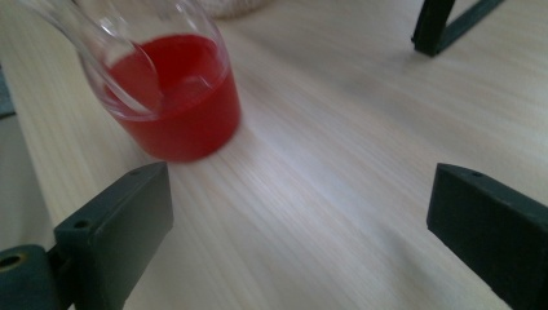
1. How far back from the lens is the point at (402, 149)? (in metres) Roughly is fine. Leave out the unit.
0.14
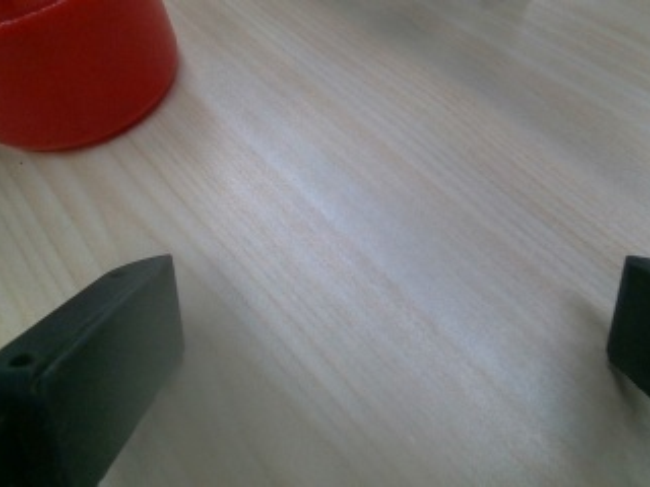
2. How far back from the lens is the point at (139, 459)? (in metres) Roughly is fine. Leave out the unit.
0.09
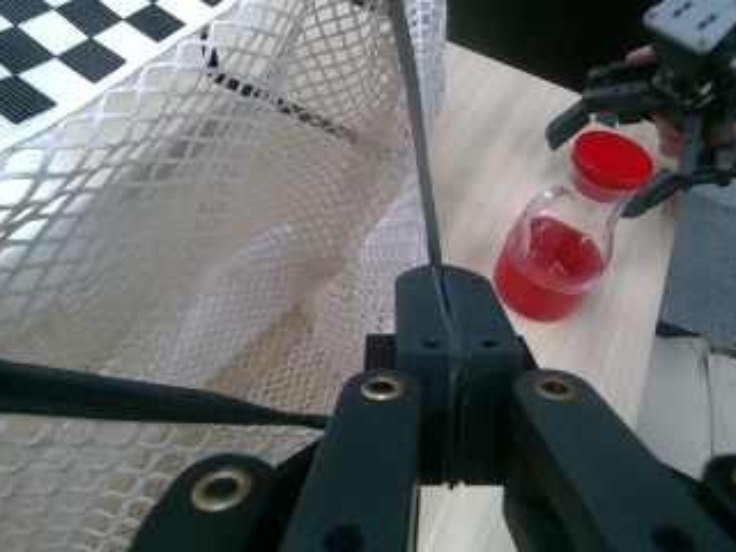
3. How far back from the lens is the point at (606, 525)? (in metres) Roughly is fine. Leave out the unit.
0.05
